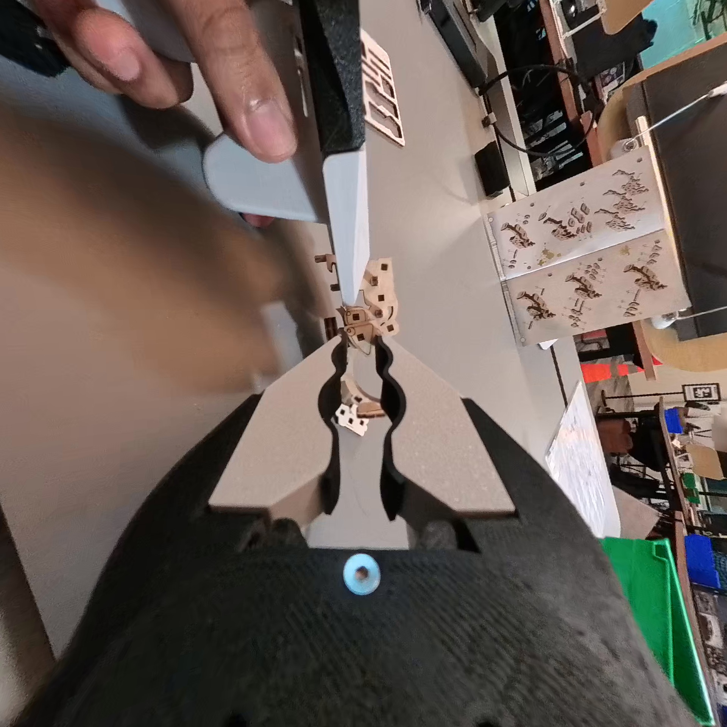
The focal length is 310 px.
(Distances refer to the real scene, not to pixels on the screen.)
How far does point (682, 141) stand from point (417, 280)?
339 mm

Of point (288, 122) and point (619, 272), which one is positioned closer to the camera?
point (288, 122)

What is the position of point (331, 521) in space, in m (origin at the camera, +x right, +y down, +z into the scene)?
(-0.017, 0.085, 0.164)

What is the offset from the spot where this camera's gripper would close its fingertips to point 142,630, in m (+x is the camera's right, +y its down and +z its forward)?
(-0.032, 0.053, -0.109)

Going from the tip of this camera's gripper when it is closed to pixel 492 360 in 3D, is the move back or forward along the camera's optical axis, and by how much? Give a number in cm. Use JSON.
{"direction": "forward", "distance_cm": 18.5}

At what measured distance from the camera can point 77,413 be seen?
0.10 meters

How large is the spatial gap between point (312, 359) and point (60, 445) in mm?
85

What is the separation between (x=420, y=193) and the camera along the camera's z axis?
0.944 feet

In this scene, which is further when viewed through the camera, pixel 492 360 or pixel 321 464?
pixel 492 360

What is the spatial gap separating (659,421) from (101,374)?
4.52m

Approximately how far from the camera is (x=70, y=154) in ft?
0.37

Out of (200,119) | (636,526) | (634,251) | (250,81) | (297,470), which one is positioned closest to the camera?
(297,470)

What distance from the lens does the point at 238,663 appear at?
41mm

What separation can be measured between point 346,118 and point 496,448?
10.8cm

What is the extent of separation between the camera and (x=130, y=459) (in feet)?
0.36

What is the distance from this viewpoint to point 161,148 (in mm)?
136

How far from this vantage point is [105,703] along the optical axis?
38 mm

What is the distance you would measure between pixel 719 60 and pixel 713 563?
243.9 cm

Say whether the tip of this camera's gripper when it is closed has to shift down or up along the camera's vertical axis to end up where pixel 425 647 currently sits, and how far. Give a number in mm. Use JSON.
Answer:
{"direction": "down", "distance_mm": 54}

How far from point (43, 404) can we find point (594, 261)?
0.47 m

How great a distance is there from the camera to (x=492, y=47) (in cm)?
55.2

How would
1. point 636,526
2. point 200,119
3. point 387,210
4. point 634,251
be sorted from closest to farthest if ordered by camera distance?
1. point 200,119
2. point 387,210
3. point 634,251
4. point 636,526

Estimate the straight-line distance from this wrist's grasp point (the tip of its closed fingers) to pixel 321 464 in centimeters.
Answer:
8.9

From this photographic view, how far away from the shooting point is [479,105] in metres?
0.45

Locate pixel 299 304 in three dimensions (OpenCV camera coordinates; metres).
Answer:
(-0.036, -0.033, 0.173)

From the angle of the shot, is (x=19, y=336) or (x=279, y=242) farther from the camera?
(x=279, y=242)

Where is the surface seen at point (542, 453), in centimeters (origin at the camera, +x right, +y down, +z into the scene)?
(23.1, 11.7, 39.4)
